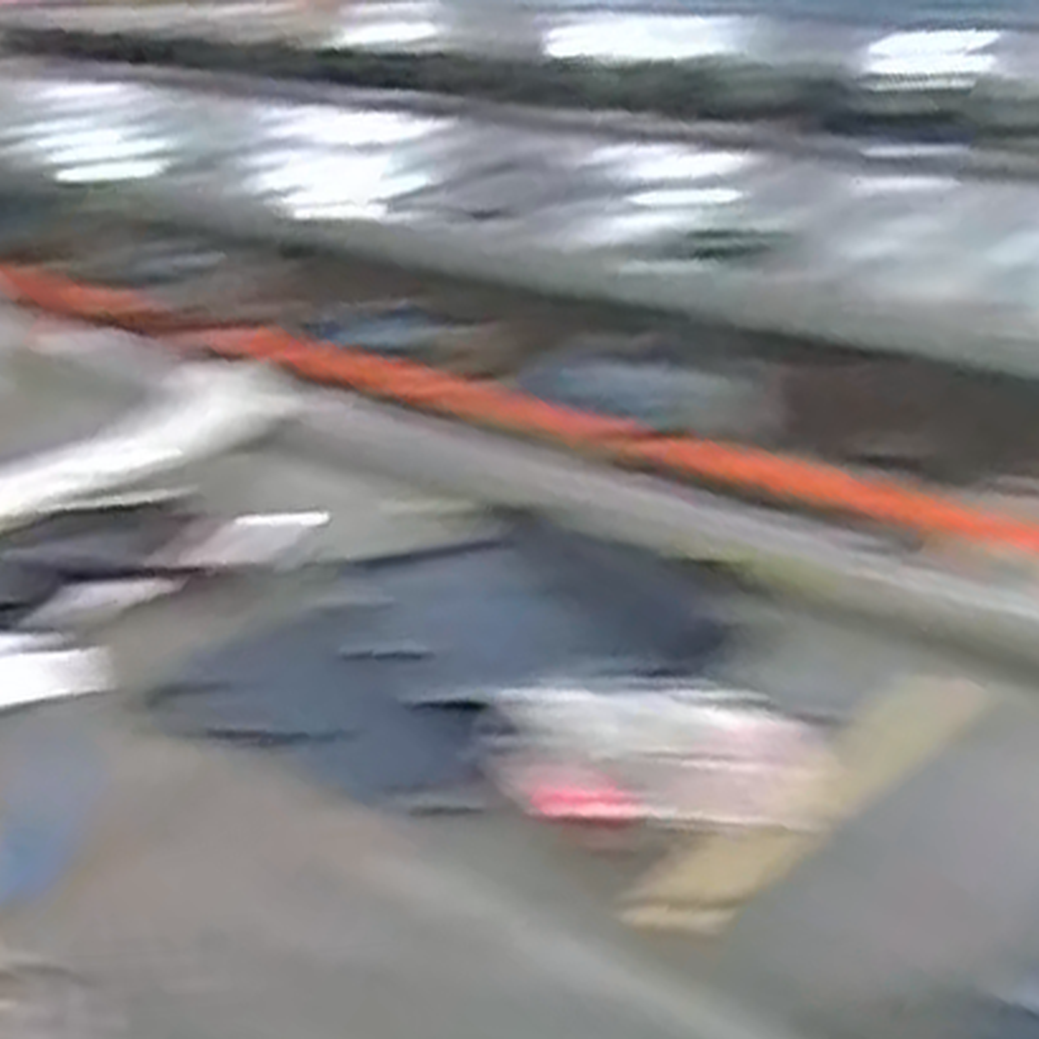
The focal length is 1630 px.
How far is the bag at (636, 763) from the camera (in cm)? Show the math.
Opposite edges: (481, 740), (831, 761)
Physical size ≈ 28.8 cm
Size in pixels = sqrt((831 - 481)^2 + (761 - 740)^2) = 351 px
Distance from the camera = focal length * physical size / size in pixels = 1630 * 28.8 / 351 = 133.7 cm
